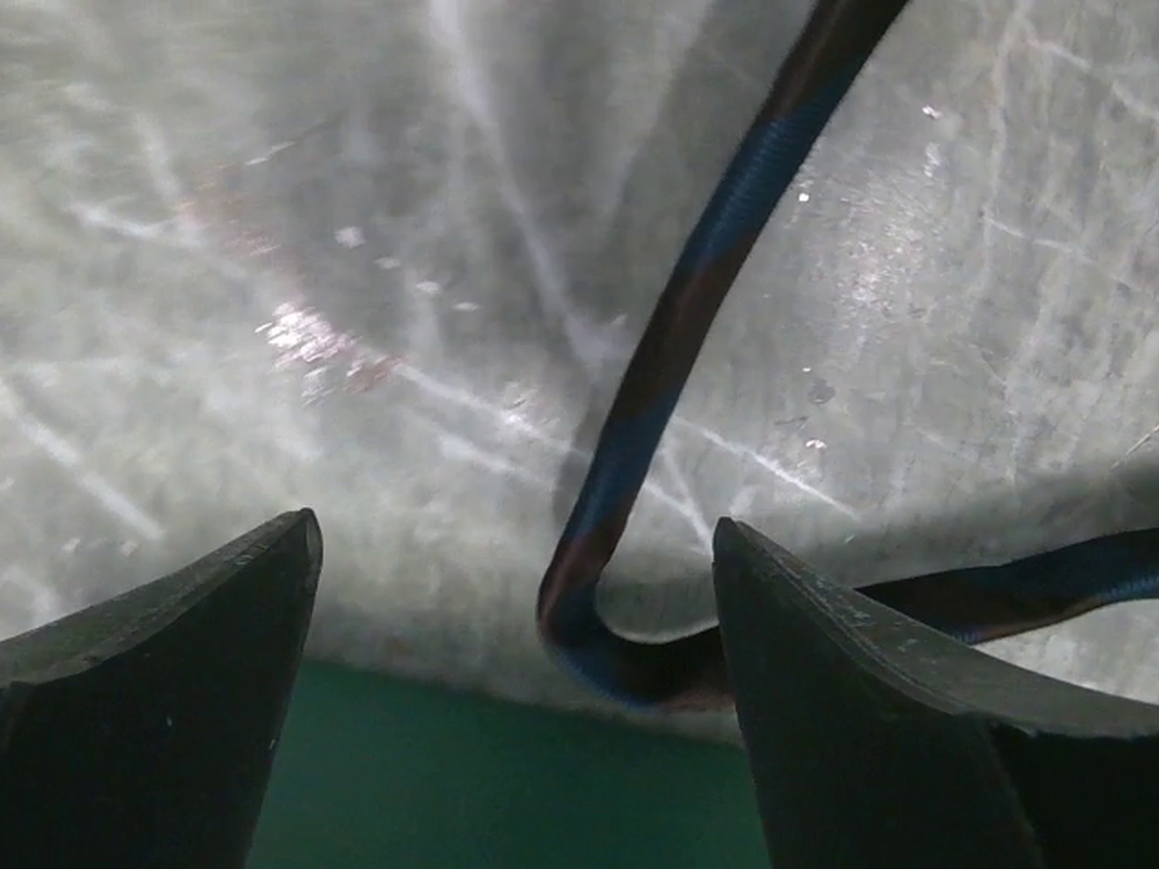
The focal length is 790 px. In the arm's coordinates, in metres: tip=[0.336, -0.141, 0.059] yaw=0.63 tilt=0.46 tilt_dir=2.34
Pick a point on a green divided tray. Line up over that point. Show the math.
Green divided tray: at (444, 784)
Where the gripper would land: (538, 430)
Gap right in the image ~ -0.021 m
Gap up in the image ~ -0.083 m
Image right, in the arm's axes = (cos(yaw), sin(yaw)) = (cos(0.63), sin(0.63)) = (0.808, 0.589)
Image up, in the arm's axes = (-sin(yaw), cos(yaw)) = (-0.589, 0.808)
Move = gap right * image right + gap up * image up = -0.021 * (0.808, 0.589) + (-0.083) * (-0.589, 0.808) = (0.032, -0.079) m
New position = tip + move = (0.336, -0.141) + (0.032, -0.079) = (0.368, -0.220) m
Distance to move = sqrt(0.032**2 + (-0.079)**2) = 0.085 m
Lined up before the move (within 0.02 m)? 0.085 >= 0.02, so no
